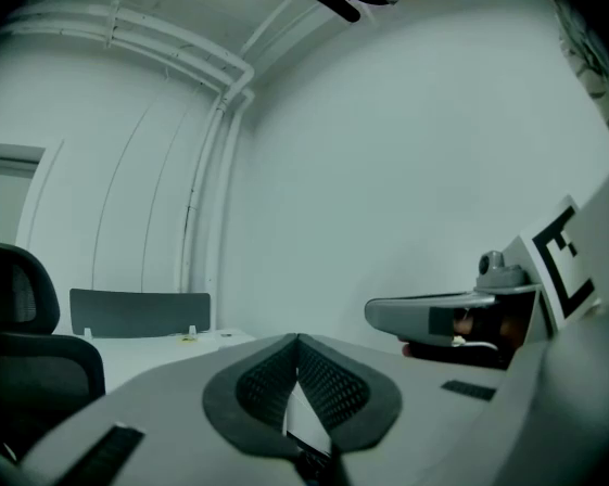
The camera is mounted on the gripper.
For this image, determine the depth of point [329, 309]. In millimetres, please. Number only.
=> 705
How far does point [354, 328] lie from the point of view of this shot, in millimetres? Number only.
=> 615
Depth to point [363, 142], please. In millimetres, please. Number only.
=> 727
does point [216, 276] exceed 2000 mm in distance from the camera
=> no
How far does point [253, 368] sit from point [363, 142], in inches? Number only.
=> 36.3
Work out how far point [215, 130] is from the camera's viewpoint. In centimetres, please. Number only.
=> 111.9
